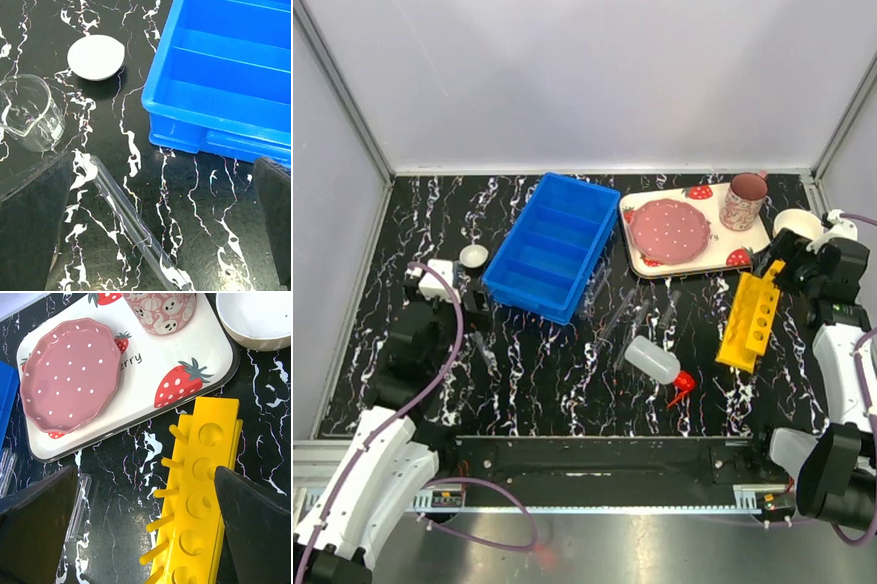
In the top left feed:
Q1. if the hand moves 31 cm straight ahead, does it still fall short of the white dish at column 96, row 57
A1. No.

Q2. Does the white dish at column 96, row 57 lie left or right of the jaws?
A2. Left, no doubt.

